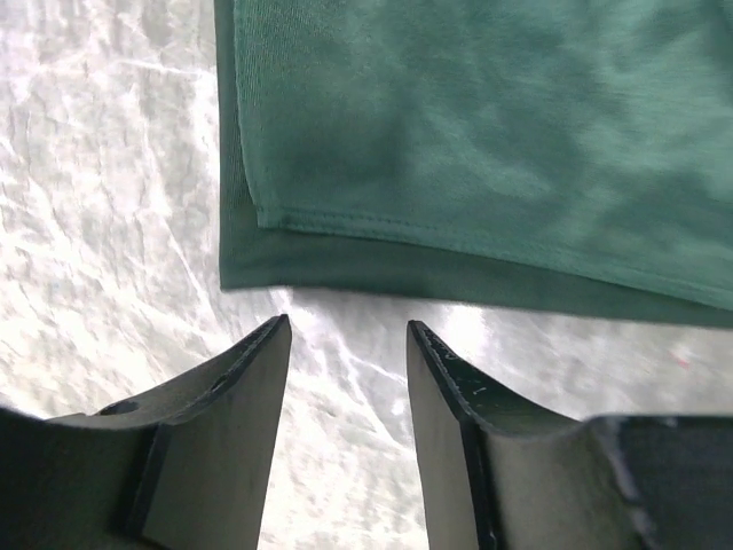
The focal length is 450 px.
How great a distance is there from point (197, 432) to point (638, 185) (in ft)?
0.51

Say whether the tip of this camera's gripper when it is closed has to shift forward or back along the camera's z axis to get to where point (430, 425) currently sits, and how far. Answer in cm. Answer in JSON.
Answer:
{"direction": "back", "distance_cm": 5.1}

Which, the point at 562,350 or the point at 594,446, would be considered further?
the point at 562,350

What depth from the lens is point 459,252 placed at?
0.16 meters

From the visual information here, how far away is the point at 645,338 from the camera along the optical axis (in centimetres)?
17.1

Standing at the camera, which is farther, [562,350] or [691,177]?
[562,350]

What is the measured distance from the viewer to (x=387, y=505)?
20.7 cm

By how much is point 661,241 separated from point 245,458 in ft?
0.50

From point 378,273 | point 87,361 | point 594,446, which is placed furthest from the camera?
point 87,361

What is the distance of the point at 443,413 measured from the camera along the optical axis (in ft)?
0.27

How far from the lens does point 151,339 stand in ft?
0.60

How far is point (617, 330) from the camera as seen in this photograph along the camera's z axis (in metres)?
0.17

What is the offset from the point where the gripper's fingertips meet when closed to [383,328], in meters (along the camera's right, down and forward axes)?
(0.013, 0.002, 0.026)

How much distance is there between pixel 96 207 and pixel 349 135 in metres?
0.10

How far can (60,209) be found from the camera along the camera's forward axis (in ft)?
0.54

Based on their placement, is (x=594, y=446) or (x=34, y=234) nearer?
(x=594, y=446)

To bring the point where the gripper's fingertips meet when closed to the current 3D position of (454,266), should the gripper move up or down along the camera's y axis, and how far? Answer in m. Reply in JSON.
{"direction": "up", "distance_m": 0.022}

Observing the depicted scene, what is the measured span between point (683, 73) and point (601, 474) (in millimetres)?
154

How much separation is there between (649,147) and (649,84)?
20mm

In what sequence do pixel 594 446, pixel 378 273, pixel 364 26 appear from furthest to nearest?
pixel 378 273 > pixel 364 26 > pixel 594 446

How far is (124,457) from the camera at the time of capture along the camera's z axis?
51 mm

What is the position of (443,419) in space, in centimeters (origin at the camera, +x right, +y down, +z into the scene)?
(1.4, 2.6, 8.2)

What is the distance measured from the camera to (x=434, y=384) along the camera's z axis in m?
0.09

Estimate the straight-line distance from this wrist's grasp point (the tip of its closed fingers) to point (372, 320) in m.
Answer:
0.03

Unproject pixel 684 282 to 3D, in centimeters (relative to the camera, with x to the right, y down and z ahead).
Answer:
(11.3, 0.2, 15.7)

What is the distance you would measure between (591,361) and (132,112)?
0.631 feet

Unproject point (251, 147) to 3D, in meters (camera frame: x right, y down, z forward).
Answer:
(-0.038, -0.044, 0.151)
